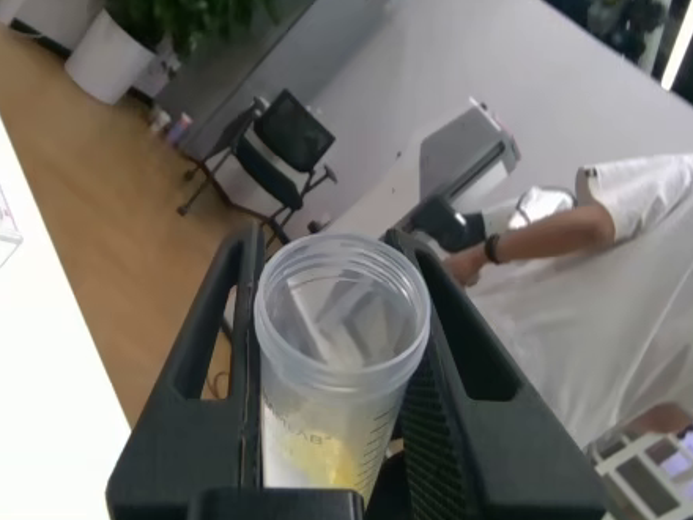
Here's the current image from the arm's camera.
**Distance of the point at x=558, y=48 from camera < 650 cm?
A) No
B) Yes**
B) Yes

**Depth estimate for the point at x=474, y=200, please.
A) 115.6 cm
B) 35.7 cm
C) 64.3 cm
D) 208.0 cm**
D) 208.0 cm

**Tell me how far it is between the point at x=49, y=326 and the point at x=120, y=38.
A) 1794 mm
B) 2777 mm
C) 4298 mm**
B) 2777 mm

